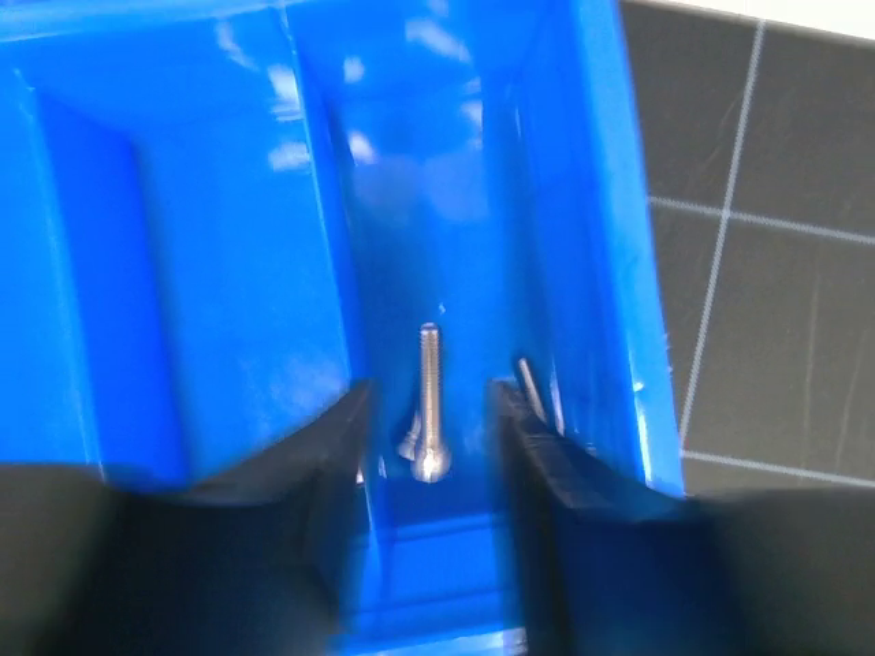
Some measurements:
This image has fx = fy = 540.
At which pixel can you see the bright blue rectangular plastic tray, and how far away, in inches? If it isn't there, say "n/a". (609, 205), 5.8 inches
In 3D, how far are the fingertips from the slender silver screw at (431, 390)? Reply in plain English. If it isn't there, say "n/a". It's 2.6 inches.
